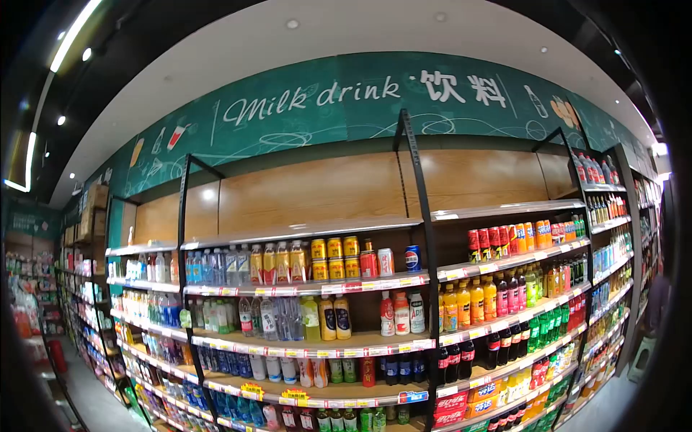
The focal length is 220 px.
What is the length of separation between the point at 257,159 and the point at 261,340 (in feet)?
3.50

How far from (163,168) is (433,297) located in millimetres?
2010

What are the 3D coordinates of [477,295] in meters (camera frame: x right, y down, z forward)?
(0.585, 0.282, 0.783)

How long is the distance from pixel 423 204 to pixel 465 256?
0.29m

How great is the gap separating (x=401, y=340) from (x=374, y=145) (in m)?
1.08

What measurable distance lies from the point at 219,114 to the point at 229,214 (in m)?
0.77

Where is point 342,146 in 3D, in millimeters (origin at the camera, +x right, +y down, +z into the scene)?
(18, -502, 1281)

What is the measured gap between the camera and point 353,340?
2.873ft

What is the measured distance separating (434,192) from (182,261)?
1456 millimetres

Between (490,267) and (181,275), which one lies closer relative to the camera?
(490,267)

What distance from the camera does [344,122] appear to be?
1178 mm

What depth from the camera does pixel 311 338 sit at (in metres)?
0.92

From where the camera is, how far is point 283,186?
133.4 cm

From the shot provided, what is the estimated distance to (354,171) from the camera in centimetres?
132.9

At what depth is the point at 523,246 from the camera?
0.76m

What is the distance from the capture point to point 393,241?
1.05 metres

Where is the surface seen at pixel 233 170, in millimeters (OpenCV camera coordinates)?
(-722, -402, 1350)

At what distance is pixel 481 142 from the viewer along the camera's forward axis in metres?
1.25

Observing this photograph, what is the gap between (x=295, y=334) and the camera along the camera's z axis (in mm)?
935
